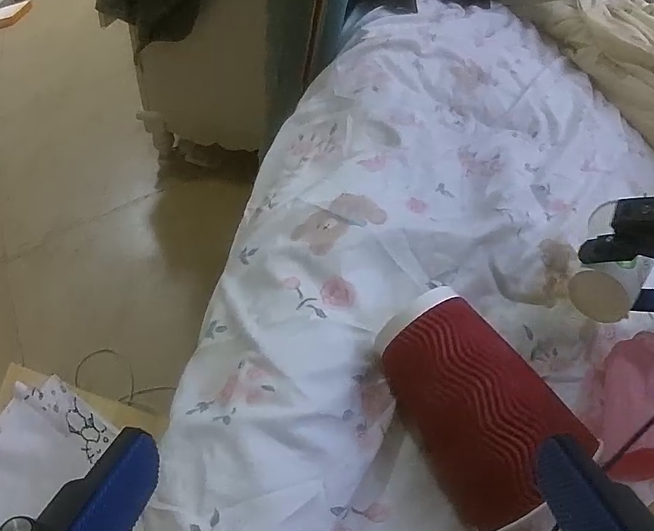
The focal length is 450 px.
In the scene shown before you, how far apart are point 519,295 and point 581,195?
173mm

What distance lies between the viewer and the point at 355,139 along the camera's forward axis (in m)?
0.379

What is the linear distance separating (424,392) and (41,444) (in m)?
0.545

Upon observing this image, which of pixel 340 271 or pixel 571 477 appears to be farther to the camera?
pixel 340 271

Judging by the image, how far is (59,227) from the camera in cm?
87.5

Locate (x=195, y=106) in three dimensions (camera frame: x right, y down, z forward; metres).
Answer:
(-0.270, -0.329, 0.852)

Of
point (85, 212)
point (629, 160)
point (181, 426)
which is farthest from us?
point (85, 212)

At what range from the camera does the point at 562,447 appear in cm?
9.0

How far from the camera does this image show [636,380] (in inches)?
9.77

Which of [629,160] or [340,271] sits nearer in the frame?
[340,271]

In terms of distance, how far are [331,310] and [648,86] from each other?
59.6 cm

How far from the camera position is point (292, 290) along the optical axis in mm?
276

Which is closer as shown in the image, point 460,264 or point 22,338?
point 460,264

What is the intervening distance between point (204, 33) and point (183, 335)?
537 mm

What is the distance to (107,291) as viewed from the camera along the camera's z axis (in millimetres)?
800

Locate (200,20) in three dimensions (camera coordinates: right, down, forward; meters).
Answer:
(-0.217, -0.421, 0.661)

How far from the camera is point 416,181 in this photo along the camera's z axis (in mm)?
352

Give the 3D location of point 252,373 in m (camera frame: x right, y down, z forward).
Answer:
(-0.042, 0.059, 0.240)

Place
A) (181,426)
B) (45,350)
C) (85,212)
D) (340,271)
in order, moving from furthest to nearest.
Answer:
(85,212)
(45,350)
(340,271)
(181,426)

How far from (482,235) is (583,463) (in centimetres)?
26.2

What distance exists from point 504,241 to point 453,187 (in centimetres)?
6.8

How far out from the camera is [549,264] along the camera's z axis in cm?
34.7

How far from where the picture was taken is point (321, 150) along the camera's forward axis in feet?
1.286
